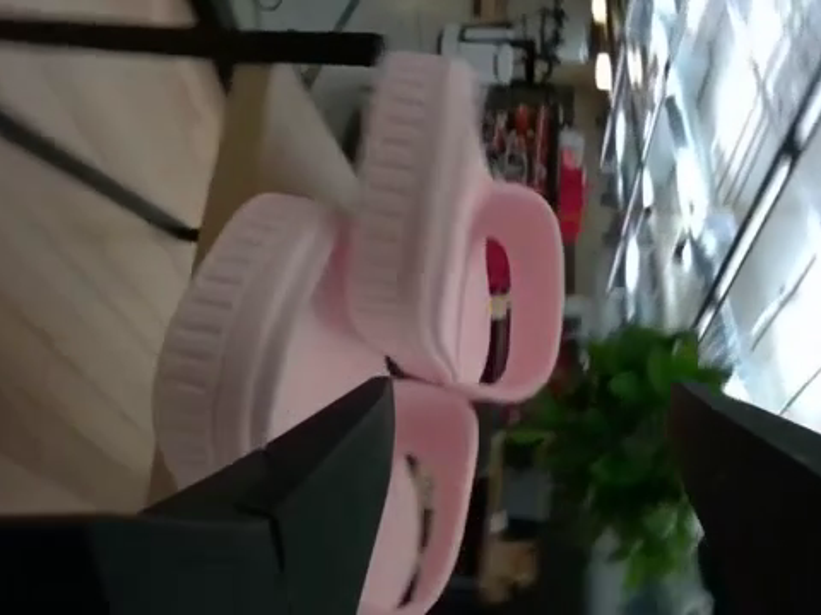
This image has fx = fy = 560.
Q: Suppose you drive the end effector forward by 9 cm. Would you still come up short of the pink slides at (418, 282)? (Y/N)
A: N
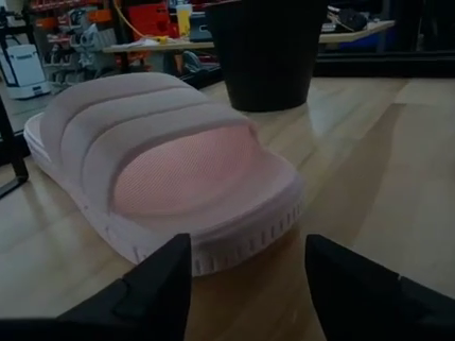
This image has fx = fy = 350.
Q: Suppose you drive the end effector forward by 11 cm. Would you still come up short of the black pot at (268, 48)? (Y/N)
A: Y
